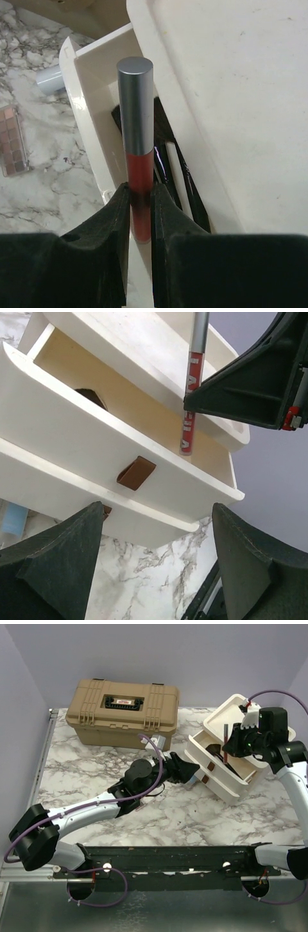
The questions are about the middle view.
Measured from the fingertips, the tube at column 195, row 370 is 133 millimetres away.
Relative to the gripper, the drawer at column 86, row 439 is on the left.
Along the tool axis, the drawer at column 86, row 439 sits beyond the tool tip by 83 millimetres.
